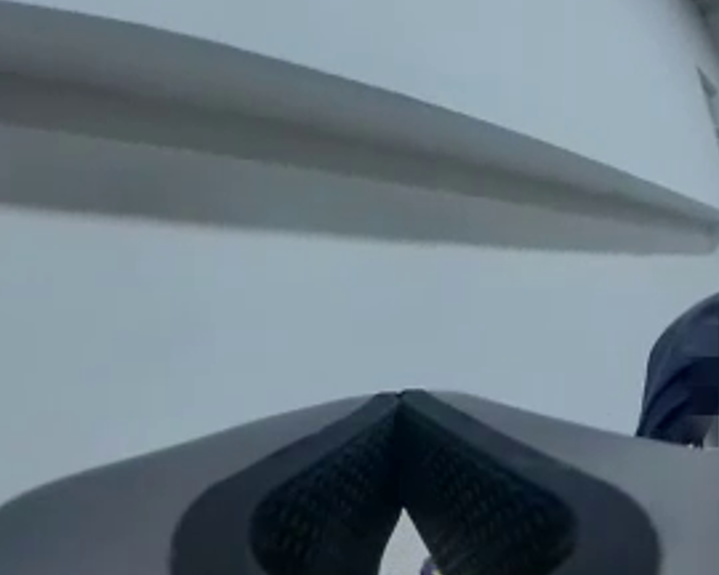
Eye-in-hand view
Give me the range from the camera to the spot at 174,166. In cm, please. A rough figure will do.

46 cm

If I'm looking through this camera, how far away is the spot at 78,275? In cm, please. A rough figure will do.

41 cm

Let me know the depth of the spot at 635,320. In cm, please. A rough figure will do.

105 cm

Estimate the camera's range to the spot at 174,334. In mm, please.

463 mm

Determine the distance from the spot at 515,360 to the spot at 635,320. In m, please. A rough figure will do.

0.58 m

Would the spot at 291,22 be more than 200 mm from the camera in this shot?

yes

